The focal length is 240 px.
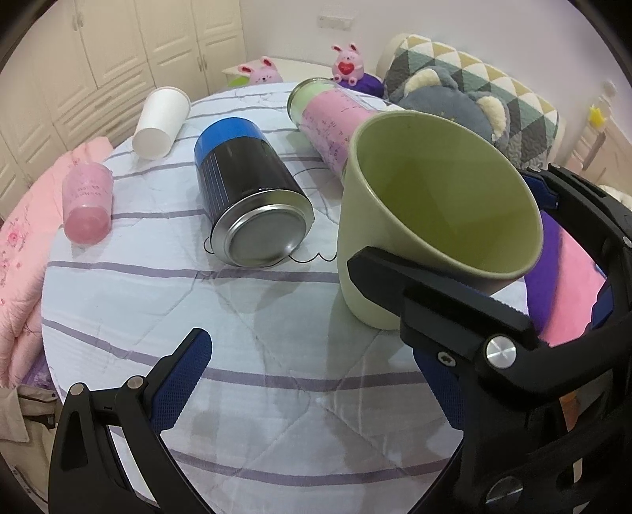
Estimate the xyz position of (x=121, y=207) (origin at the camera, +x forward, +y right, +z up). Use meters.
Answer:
(0.197, -0.201, 0.056)

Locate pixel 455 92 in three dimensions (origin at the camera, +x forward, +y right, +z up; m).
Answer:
(0.511, 0.440, 0.509)

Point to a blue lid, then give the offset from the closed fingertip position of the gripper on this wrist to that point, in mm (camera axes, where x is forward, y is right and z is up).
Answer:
(229, 130), offset (21, -59, 128)

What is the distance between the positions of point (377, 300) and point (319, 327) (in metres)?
0.08

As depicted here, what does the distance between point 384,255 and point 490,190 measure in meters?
0.07

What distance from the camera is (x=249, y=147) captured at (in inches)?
5.53

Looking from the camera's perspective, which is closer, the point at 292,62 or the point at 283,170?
the point at 283,170

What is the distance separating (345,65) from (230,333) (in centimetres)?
87.6

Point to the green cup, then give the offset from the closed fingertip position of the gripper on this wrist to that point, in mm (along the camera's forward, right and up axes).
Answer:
[427, 221], offset (-8, 65, 56)

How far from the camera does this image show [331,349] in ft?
0.43

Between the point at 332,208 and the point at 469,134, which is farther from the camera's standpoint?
the point at 332,208

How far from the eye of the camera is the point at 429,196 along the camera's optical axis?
0.372 feet

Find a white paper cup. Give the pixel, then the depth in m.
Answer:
(160,120), 0.205 m

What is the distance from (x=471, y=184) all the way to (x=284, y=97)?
0.32 meters

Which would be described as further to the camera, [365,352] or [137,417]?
[365,352]

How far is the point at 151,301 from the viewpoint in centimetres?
14.7

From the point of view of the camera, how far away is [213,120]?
27.4 centimetres

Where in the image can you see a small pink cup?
(87, 201)

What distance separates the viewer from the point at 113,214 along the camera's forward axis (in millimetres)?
192

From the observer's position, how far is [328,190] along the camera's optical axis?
0.20 m

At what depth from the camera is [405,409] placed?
11.0 centimetres
